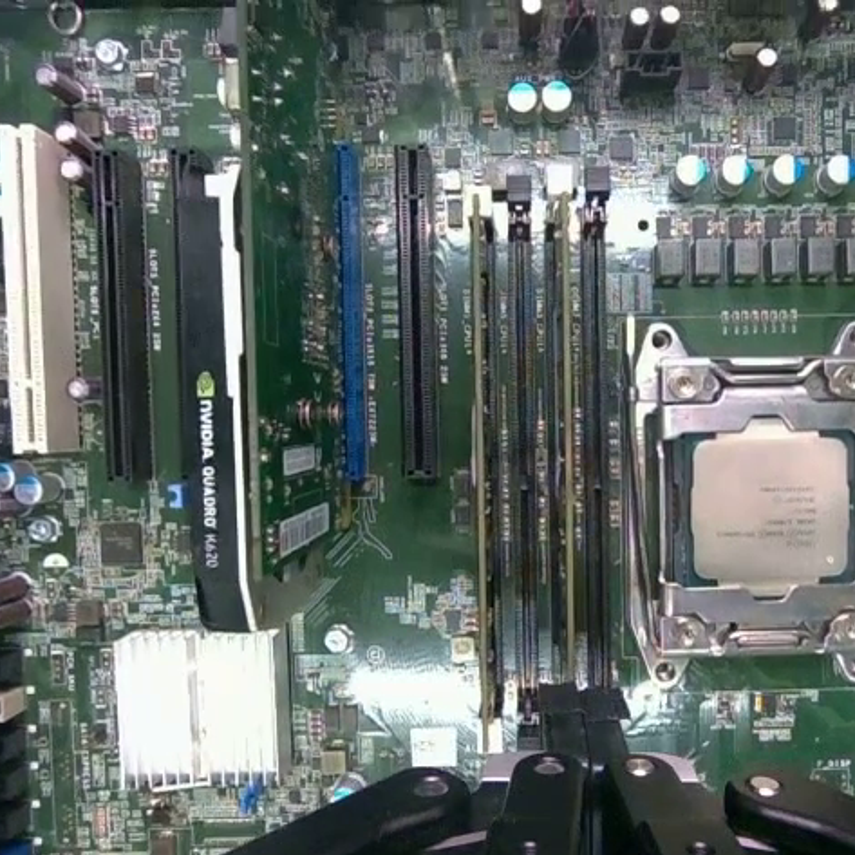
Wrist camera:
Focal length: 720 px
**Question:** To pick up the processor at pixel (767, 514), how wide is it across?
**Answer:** 4.4 cm.

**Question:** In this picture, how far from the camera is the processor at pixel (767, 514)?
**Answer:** 19.6 cm.

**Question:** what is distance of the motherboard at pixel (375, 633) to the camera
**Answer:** 20.4 cm.

